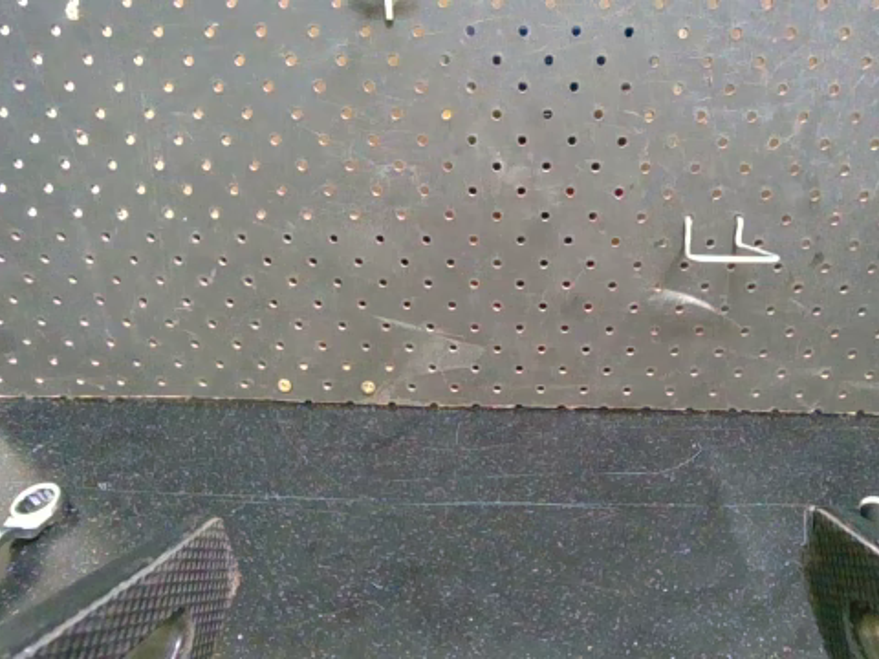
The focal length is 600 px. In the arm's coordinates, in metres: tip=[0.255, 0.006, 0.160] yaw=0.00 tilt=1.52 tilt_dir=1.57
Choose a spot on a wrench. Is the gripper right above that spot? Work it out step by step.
Wrench: at (33, 511)
Spot straight below the gripper: below the image
Error right in the image ~ -0.240 m
Error up in the image ~ 0.129 m
Image right, in the arm's axes = (cos(yaw), sin(yaw)) = (cos(0.00), sin(0.00)) = (1.000, 0.000)
Image up, in the arm's axes = (-sin(yaw), cos(yaw)) = (0.000, 1.000)
Move = error right * image right + error up * image up = -0.240 * (1.000, 0.000) + 0.129 * (0.000, 1.000) = (-0.240, 0.129) m
New position = tip + move = (0.255, 0.006) + (-0.240, 0.129) = (0.015, 0.135) m
Length of the move = sqrt((-0.240)**2 + 0.129**2) = 0.272 m
Lined up (within 0.02 m)? 0.272 >= 0.02, so no
